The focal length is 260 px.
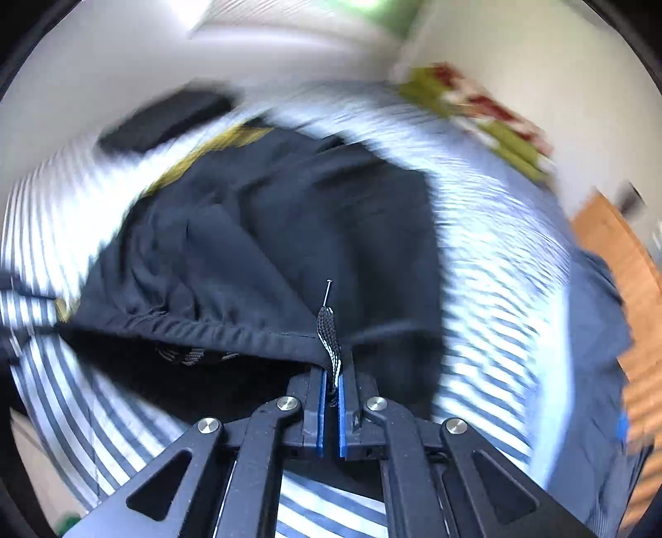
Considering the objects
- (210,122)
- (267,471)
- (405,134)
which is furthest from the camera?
(405,134)

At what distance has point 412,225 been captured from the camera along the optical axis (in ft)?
1.060

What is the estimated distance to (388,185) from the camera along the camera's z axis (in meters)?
0.360

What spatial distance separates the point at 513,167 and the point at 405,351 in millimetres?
1336

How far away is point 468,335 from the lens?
0.816 feet

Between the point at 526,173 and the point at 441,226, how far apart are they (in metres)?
1.158

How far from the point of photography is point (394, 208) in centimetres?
33.0

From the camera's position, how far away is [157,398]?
143 millimetres

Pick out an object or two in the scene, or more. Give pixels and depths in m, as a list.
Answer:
- blue-and-white striped bedspread (488,257): 0.344 m
- waistband (232,331): 0.124 m

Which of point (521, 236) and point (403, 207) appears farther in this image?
point (521, 236)

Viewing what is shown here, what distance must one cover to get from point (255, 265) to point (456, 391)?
21.9cm

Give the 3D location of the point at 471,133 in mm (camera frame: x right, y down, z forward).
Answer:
(725, -795, 1015)

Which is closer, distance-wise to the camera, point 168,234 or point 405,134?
point 168,234

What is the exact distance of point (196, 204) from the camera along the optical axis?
0.800ft

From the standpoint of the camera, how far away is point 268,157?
1.061ft

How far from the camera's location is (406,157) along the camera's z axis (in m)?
0.467

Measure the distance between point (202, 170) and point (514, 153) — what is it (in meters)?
1.400

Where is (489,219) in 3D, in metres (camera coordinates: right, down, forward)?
(0.309, -0.129, 0.422)
